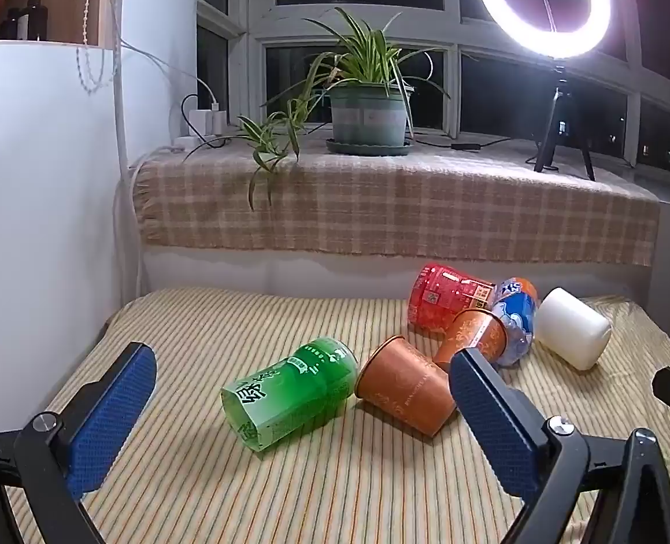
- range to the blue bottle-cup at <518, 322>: 35 centimetres
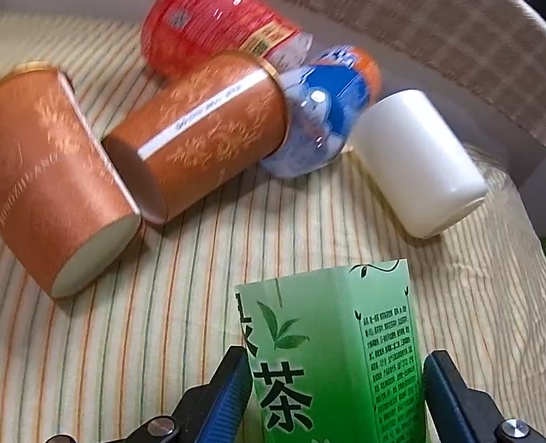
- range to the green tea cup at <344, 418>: 9 centimetres
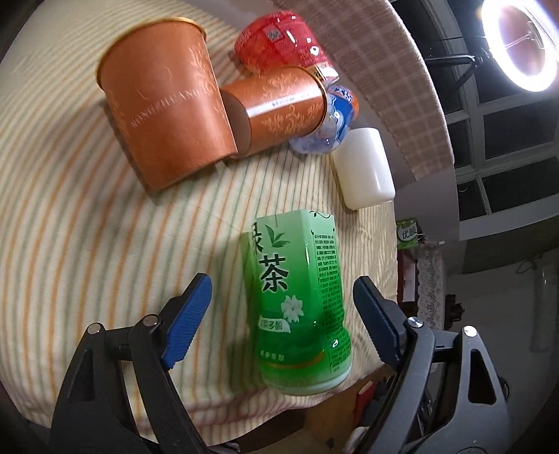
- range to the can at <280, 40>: 14 centimetres
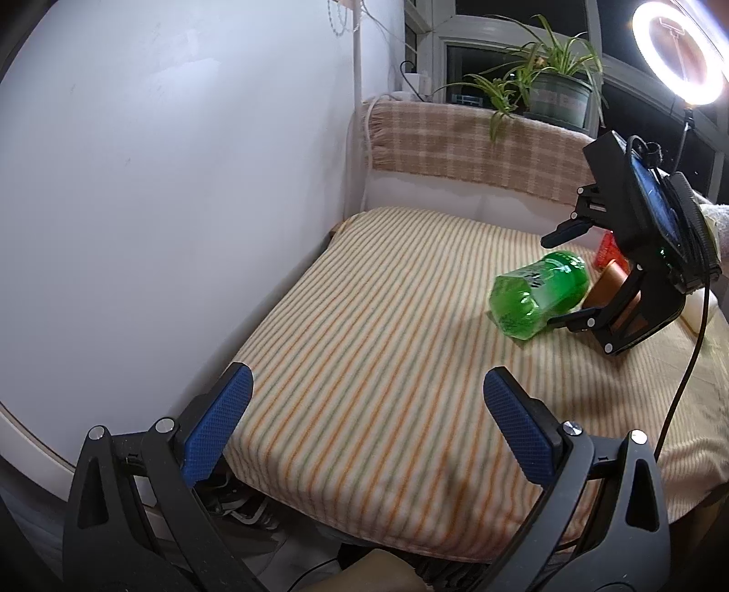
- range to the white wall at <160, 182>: 17 centimetres
